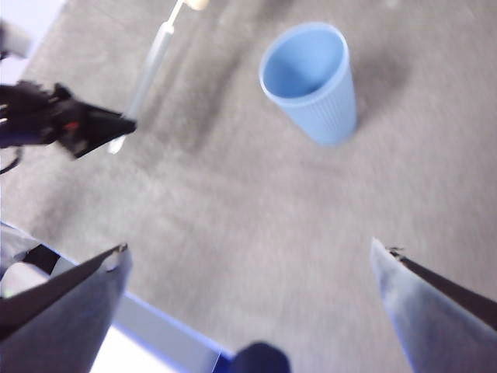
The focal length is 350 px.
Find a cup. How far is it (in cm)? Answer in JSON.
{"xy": [311, 81], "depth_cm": 38.4}
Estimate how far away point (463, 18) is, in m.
0.38
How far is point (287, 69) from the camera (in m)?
0.35
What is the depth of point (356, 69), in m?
0.42
